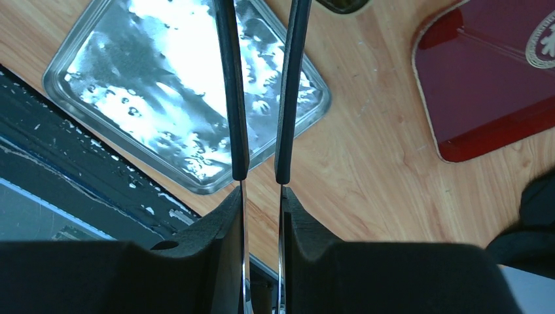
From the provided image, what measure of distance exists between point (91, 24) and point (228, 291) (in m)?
0.229

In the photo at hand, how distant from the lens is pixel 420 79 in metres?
0.251

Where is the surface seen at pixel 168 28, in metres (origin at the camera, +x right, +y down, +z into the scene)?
(-0.082, -0.098, 0.215)

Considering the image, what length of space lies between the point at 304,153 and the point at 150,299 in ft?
0.889

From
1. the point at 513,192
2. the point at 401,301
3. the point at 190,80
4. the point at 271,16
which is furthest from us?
the point at 513,192

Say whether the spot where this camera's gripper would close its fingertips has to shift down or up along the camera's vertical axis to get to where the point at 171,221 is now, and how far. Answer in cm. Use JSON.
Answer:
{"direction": "down", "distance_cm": 6.6}

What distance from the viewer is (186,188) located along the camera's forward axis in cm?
31.4

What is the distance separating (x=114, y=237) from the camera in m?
0.373

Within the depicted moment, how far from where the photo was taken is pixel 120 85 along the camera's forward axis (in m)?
0.241

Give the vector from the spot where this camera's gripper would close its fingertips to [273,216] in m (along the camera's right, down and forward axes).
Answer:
(0.005, 0.060, 0.219)

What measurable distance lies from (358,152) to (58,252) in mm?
298

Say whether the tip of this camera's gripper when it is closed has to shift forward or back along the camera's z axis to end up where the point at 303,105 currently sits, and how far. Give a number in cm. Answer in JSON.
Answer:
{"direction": "forward", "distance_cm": 10.7}

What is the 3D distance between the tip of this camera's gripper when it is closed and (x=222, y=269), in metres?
0.083

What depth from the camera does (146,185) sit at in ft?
1.056

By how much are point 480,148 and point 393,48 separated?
152 mm

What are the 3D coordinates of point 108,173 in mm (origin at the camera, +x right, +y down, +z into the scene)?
(-183, 19, 308)

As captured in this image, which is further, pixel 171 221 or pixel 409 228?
pixel 409 228

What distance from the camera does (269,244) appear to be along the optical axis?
409 millimetres

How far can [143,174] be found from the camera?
31.2 centimetres

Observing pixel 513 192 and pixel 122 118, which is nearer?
pixel 122 118

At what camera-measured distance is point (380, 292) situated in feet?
0.100

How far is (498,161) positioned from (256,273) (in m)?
0.363

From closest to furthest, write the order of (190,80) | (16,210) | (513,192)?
1. (190,80)
2. (16,210)
3. (513,192)

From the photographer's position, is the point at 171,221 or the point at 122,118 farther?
the point at 171,221

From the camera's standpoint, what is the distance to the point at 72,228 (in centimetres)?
36.0

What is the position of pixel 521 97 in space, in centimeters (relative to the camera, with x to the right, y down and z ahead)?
(23.8, -5.6, 26.9)

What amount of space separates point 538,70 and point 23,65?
0.445 metres
